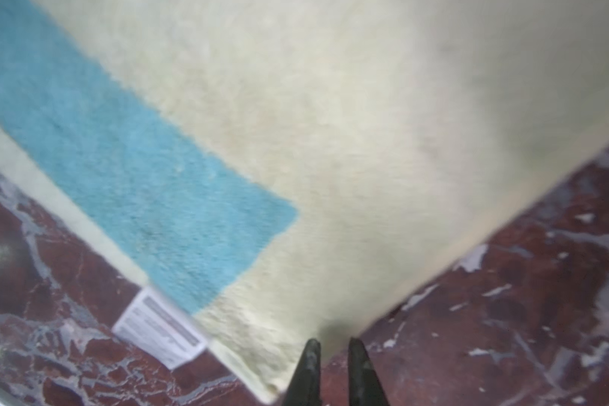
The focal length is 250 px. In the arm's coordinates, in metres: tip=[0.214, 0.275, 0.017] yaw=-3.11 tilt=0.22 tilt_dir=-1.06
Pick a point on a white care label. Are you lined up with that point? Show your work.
White care label: at (153, 325)
Where the gripper would land: (331, 328)
Error right in the picture ≈ -0.080 m
Error up in the picture ≈ -0.004 m
Picture right, in the arm's axes = (cos(yaw), sin(yaw)) = (cos(-3.11), sin(-3.11)) = (-1.000, -0.032)
Picture up, in the arm's axes = (-sin(yaw), cos(yaw)) = (0.032, -1.000)
Move = error right · picture right + error up · picture up = -0.080 · (-1.000, -0.032) + (-0.004) · (0.032, -1.000) = (0.080, 0.007) m
New position = tip + move = (0.214, 0.275) + (0.080, 0.007) = (0.294, 0.282) m
Length of the move = √(0.080² + 0.007²) = 0.080 m
Lined up (within 0.02 m)? 0.080 ≥ 0.02, so no
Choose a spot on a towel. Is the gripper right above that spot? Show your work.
Towel: at (281, 141)
Where the gripper would land: (331, 328)
Error right in the picture ≈ -0.016 m
Error up in the picture ≈ 0.072 m
Picture right, in the arm's axes = (cos(yaw), sin(yaw)) = (cos(-3.11), sin(-3.11)) = (-1.000, -0.032)
Picture up, in the arm's axes = (-sin(yaw), cos(yaw)) = (0.032, -1.000)
Move = error right · picture right + error up · picture up = -0.016 · (-1.000, -0.032) + 0.072 · (0.032, -1.000) = (0.018, -0.071) m
New position = tip + move = (0.214, 0.275) + (0.018, -0.071) = (0.232, 0.204) m
Length of the move = √(0.018² + (-0.071)²) = 0.073 m
Lined up (within 0.02 m)? 0.073 ≥ 0.02, so no
